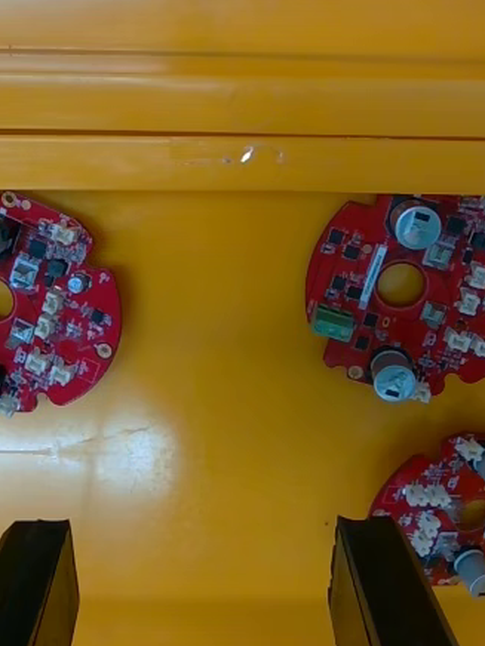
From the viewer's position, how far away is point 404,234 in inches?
8.36

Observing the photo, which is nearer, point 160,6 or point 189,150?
point 189,150

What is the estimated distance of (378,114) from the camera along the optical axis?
152mm

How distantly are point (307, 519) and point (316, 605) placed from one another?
58mm

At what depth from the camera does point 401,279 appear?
0.239m

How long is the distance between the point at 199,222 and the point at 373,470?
5.68 inches

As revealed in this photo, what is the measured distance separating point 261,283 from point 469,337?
3.37 inches

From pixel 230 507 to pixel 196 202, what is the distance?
0.151m

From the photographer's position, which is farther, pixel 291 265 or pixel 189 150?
pixel 291 265

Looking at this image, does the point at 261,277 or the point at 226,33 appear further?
the point at 261,277

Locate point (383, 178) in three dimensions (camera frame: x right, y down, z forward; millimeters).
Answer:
(39, -40, 160)

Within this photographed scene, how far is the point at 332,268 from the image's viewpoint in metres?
0.236

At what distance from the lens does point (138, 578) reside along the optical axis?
1.010ft

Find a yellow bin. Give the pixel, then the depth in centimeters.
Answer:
(224, 470), 28.0 centimeters

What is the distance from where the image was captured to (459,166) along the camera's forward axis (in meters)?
0.159

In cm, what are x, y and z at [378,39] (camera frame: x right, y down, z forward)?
(4.9, -10.2, 20.3)

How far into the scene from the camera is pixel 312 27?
0.200 m

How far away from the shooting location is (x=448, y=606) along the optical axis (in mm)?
329
